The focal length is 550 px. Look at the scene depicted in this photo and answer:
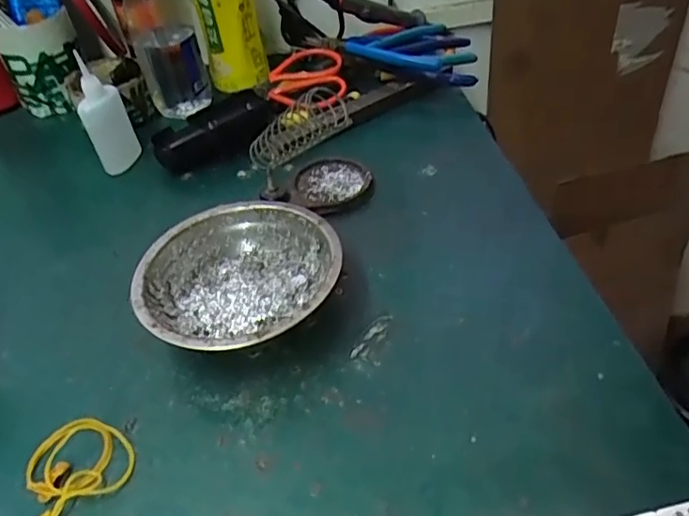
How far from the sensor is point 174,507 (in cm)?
27.3

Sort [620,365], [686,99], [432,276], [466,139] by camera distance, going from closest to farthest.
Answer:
[620,365] → [432,276] → [466,139] → [686,99]

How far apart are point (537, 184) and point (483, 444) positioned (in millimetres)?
588

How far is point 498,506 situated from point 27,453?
25.3cm

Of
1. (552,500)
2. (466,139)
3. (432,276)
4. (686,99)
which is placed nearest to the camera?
(552,500)

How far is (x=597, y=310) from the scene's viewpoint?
0.34m

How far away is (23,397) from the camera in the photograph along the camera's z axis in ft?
1.10

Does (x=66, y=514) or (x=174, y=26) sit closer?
(x=66, y=514)

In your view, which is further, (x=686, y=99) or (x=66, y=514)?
(x=686, y=99)

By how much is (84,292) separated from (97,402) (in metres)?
0.10

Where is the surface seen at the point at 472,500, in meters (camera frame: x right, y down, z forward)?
(0.062, 0.117, 0.264)

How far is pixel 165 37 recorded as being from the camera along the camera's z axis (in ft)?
1.76

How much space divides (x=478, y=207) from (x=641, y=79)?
1.331 feet

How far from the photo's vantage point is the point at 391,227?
0.41 metres

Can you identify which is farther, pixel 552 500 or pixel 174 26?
pixel 174 26

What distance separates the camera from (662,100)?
70.7 cm

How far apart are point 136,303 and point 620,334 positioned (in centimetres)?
28.6

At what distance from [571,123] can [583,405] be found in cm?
52.7

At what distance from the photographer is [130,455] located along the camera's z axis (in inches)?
11.63

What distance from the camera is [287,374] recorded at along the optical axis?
12.88 inches

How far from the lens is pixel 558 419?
291 mm

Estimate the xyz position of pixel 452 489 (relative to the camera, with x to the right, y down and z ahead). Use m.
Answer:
(0.053, 0.113, 0.269)

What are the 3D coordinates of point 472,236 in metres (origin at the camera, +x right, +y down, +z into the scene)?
(0.094, -0.016, 0.404)
